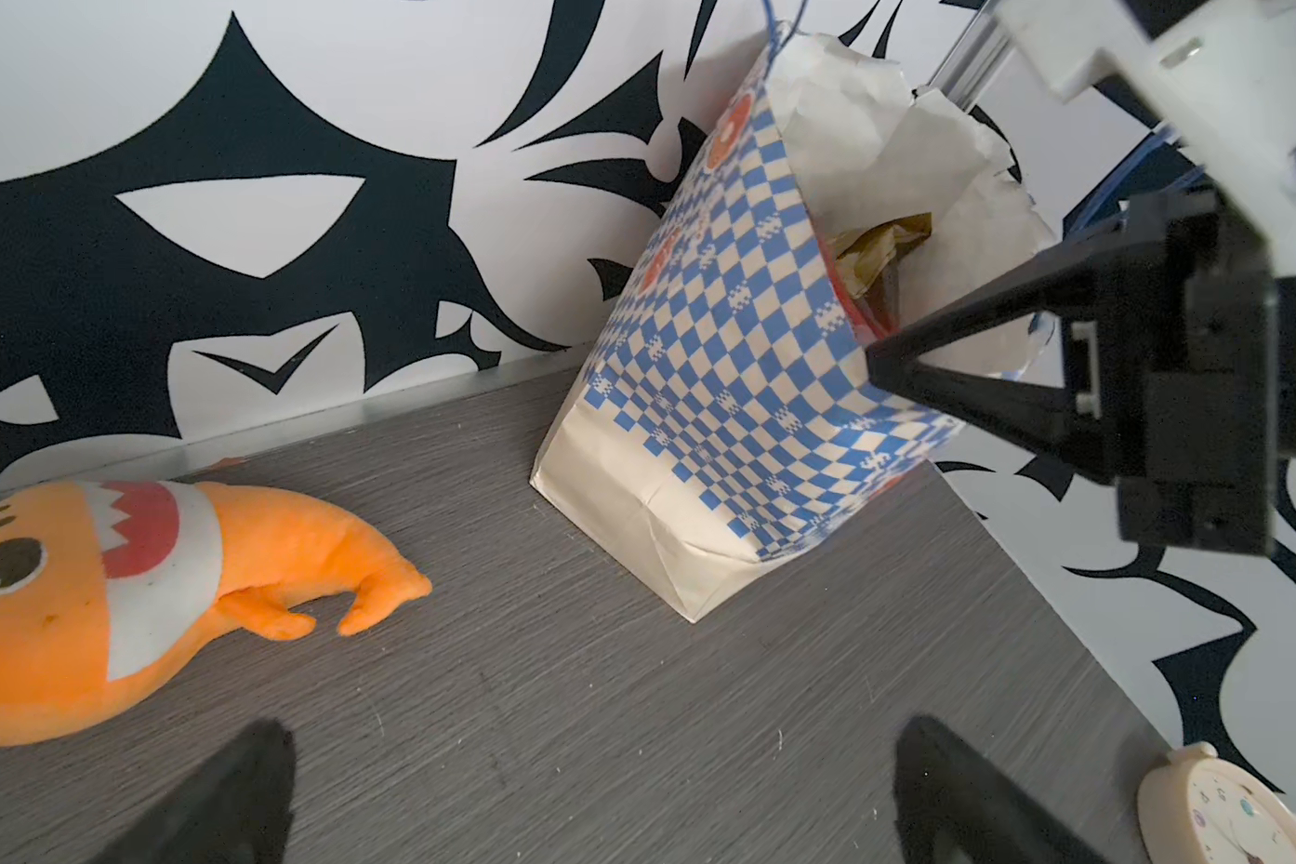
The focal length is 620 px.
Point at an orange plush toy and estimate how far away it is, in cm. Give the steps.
Location: (59, 602)
Endpoints: (46, 484), (124, 708)
Size in pixels = √((124 - 46)² + (708 - 484)²) = 237 px
Real size ≈ 10.0 cm
Distance from the camera = focal length × real size / size in pixels = 620 × 10.0 / 237 = 26.2 cm
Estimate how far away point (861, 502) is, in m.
0.31
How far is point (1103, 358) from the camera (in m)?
0.16
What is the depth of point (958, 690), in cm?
48.7
